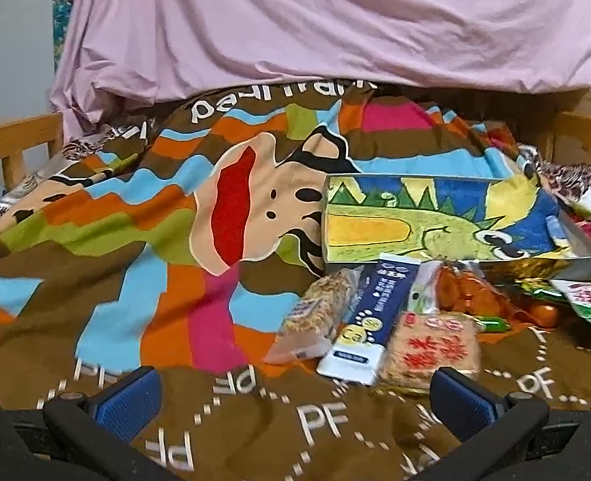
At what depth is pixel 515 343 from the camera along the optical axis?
32.7 centimetres

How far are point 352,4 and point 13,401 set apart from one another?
92.1 cm

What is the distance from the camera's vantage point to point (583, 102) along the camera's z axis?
2.417 feet

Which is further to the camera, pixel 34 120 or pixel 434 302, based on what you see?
pixel 34 120

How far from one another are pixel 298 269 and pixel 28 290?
0.299 meters

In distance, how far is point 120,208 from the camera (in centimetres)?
47.9

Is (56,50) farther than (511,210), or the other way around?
(56,50)

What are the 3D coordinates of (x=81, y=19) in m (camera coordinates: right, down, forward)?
(-0.507, -0.537, 0.811)

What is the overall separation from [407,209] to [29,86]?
117.0cm

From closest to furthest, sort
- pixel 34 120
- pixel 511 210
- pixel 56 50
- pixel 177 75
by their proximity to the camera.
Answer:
pixel 511 210
pixel 34 120
pixel 177 75
pixel 56 50

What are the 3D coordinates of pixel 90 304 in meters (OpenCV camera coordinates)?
(-0.166, 0.050, 0.308)

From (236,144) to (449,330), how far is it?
465mm

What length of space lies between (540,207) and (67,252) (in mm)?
644

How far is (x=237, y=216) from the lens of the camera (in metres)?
0.549

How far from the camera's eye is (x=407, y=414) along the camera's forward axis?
0.257 meters

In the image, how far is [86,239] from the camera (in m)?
0.402

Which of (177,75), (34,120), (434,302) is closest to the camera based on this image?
(434,302)

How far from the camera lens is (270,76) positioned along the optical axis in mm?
825

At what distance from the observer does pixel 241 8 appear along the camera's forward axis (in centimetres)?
86.9

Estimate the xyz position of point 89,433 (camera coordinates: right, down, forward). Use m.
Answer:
(-0.042, 0.038, 0.071)

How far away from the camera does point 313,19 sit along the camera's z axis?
2.741 ft

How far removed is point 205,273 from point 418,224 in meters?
0.312

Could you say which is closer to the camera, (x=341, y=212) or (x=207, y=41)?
(x=341, y=212)
